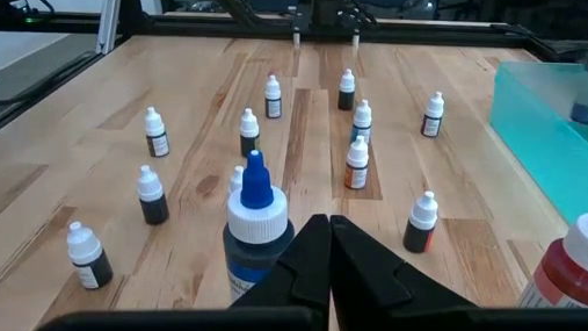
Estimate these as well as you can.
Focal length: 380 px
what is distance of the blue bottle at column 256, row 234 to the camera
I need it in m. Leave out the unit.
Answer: 0.167
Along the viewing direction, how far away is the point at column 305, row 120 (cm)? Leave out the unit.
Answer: 44.1
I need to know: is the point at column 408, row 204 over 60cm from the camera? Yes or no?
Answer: no
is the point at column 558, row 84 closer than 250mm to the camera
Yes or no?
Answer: no
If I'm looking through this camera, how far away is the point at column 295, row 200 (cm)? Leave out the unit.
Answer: 32.3
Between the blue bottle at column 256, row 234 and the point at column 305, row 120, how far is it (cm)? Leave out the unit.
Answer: 28.8
